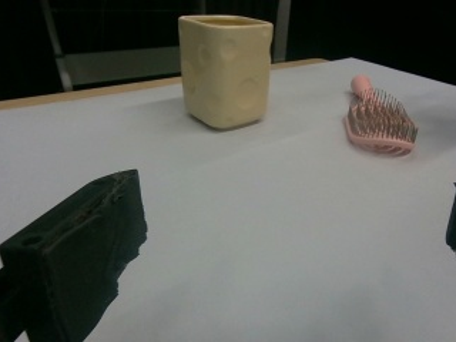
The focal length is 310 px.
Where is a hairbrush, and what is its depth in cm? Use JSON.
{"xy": [381, 126], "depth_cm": 34.8}
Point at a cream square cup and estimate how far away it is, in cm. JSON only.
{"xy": [225, 40], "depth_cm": 29.6}
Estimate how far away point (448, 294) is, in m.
0.18
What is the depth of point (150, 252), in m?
0.19
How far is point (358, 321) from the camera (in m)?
0.17
